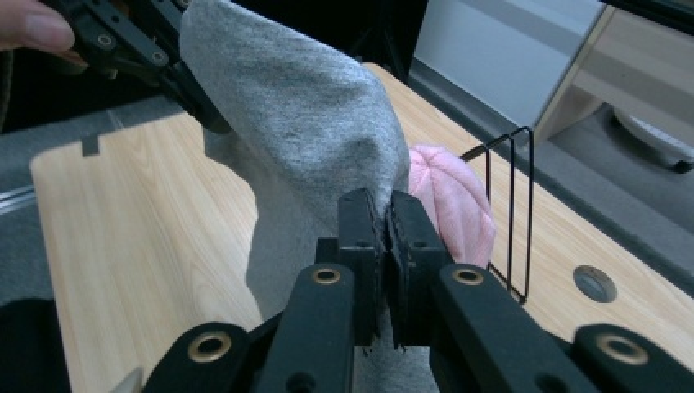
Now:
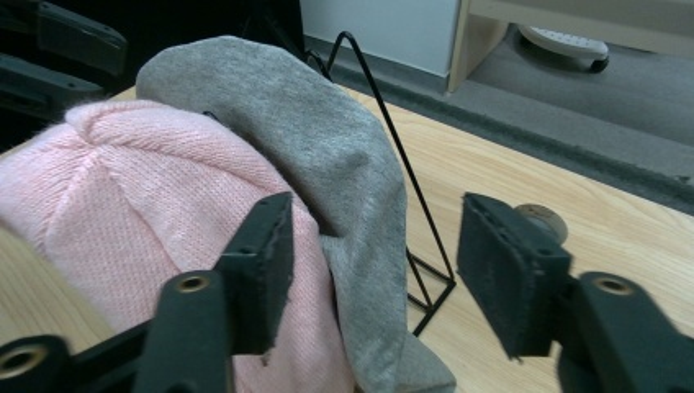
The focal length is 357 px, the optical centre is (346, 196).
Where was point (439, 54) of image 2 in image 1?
[530, 111]
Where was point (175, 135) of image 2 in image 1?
[460, 170]
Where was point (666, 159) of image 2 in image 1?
out of view
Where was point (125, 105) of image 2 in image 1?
[441, 149]
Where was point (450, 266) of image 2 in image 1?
[525, 288]
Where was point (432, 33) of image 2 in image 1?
[531, 91]
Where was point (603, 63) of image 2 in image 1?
[688, 166]
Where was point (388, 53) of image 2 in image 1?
[482, 95]
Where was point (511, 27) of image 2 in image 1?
[605, 105]
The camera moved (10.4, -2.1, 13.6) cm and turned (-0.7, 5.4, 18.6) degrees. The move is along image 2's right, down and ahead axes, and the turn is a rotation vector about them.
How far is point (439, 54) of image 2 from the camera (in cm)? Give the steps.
Same point in image 1: (530, 111)
Lens distortion: small
Without the rotation = (530, 111) rotated by (0.7, -5.4, -18.6) degrees = (455, 63)
Parallax in x = 455 - 439 = 16 px
Pixels from centre = 455 - 346 = 109 px
Depth = (focal length × move right - pixels from centre × move ahead) / parallax = (357 × 10.4 - 109 × 13.6) / 16 = (3712.8 - 1482.4) / 16 = 2230.4 / 16 = 139.4 cm
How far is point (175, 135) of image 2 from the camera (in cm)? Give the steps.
Same point in image 1: (460, 170)
Lens distortion: small
Without the rotation = (460, 170) rotated by (0.7, -5.4, -18.6) degrees = (410, 137)
Parallax in x = 410 - 175 = 235 px
Pixels from centre = 410 - 346 = 64 px
Depth = (focal length × move right - pixels from centre × move ahead) / parallax = (357 × 10.4 - 64 × 13.6) / 235 = (3712.8 - 870.4) / 235 = 2842.4 / 235 = 12.1 cm
